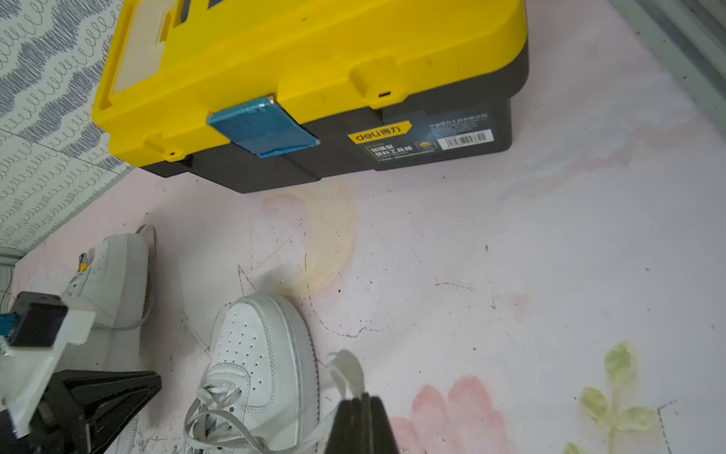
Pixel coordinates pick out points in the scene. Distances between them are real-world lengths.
distance from the spot at pixel (170, 132) to the spot at pixel (498, 156):
27.9 cm
lens-to-spot at pixel (196, 150) distance:
28.5 cm
the spot at pixel (652, 300) depth (from camera):
22.8 cm
distance from camera to the spot at pixel (137, 23):
30.1 cm
the spot at pixel (431, 186) camera distance:
32.2 cm
the spot at pixel (170, 132) distance from lens:
26.9 cm
measured depth of the spot at pixel (498, 156):
29.9 cm
camera-to-spot at pixel (523, 67) distance:
18.4 cm
